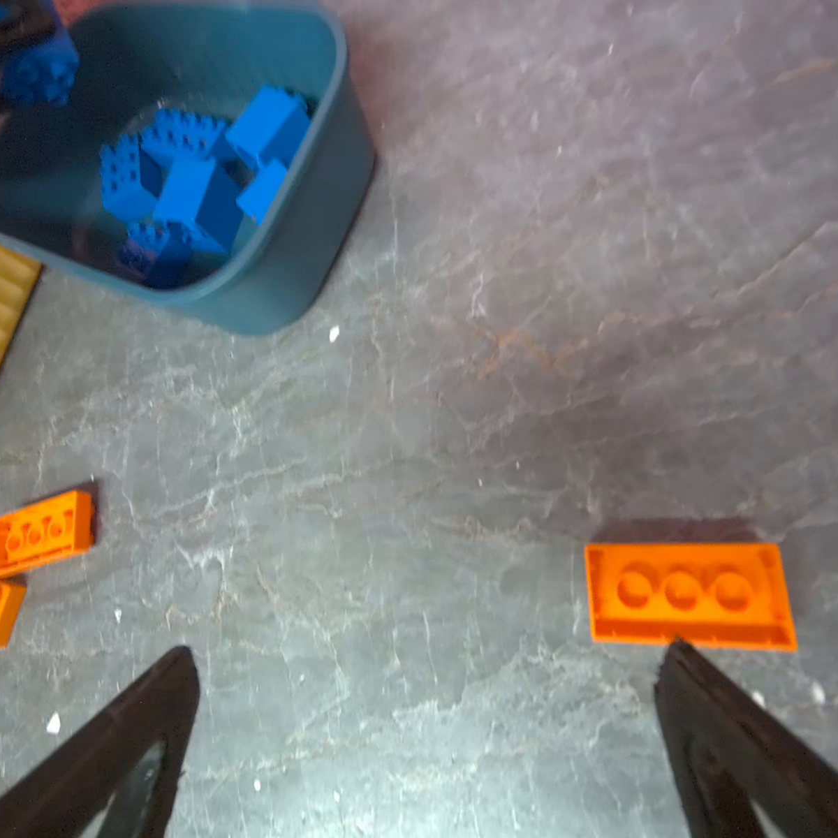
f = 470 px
**Question:** If a cursor moved straight across the picture from left to right, would it pass the blue lego at pixel (199, 211) before the orange lego at pixel (706, 595)?
**Answer:** Yes

**Question:** If the two objects switched spots, which would shift right in the camera's view, the blue lego at pixel (199, 211) or the orange lego at pixel (706, 595)?
**Answer:** The blue lego

**Question:** Would `dist(the orange lego at pixel (706, 595)) < dist(the blue lego at pixel (199, 211))` evaluate to true, with dist measured from the camera?
**Answer:** Yes

